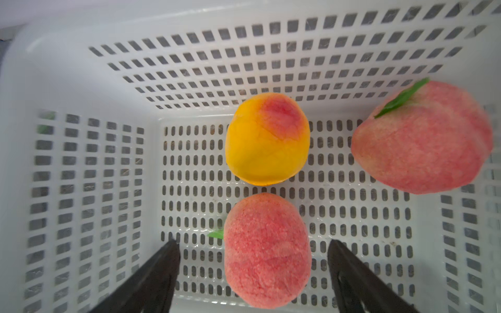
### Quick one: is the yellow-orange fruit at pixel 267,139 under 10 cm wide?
Yes.

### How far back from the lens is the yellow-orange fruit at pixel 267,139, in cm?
Approx. 11.5 cm.

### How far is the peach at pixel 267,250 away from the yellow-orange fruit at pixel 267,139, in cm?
Approx. 6.8 cm.

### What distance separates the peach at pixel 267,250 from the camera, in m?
Approx. 0.115 m.

